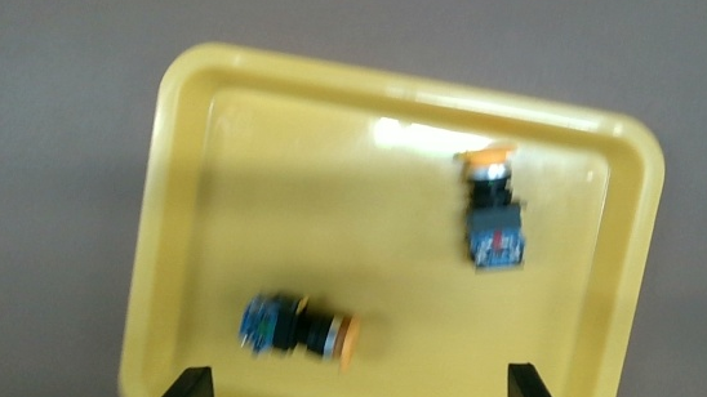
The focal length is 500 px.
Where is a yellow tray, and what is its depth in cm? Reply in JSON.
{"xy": [306, 177], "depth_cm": 35.0}
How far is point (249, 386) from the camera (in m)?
0.36
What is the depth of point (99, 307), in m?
0.36
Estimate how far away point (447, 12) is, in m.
0.34
